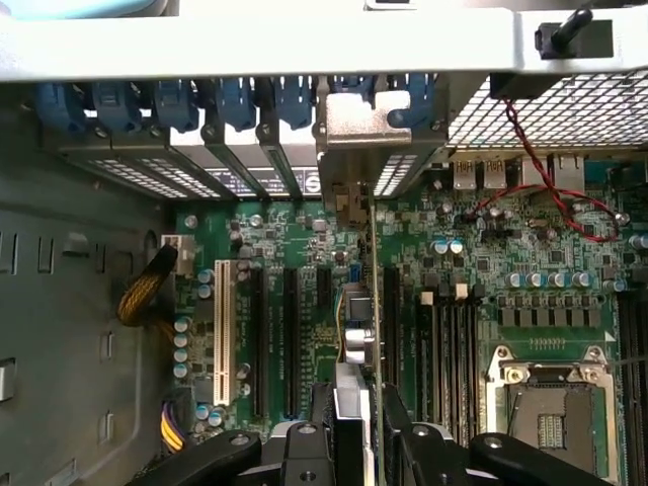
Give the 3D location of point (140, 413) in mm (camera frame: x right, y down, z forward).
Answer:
(-102, 93, 221)

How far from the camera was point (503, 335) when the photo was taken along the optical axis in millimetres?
244

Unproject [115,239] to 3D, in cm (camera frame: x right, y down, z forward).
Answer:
(-10.5, -0.4, 20.1)

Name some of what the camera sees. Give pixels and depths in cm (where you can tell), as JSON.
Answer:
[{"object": "processor socket", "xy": [553, 406], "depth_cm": 23.8}, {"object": "gpu", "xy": [356, 333]}, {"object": "red wire", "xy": [554, 193]}, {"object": "green motherboard", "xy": [487, 263], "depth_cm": 24.7}]

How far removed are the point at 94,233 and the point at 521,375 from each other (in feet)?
0.805

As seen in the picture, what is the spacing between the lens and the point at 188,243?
9.57 inches

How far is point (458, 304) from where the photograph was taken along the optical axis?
0.238 metres

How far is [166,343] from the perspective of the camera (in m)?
0.251

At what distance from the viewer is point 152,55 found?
0.104 metres

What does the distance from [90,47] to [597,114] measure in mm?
191

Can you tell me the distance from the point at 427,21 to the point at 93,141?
0.121m

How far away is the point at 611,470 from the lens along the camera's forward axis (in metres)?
0.236

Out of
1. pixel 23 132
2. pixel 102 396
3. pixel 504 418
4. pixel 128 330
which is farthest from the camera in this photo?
pixel 504 418

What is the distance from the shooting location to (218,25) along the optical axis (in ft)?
0.340

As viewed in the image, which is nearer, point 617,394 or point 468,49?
point 468,49

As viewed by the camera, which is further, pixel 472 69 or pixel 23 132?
pixel 23 132

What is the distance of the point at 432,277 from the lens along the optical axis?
9.64 inches

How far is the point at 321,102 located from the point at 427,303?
0.439 ft
